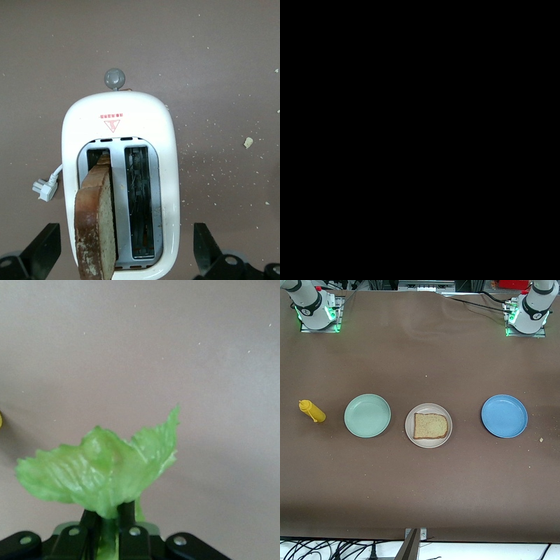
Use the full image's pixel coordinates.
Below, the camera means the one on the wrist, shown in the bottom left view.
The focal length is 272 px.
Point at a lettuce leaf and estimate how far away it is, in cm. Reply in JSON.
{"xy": [97, 471], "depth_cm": 14.8}
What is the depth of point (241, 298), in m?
0.372
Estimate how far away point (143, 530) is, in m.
0.118
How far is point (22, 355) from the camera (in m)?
0.377
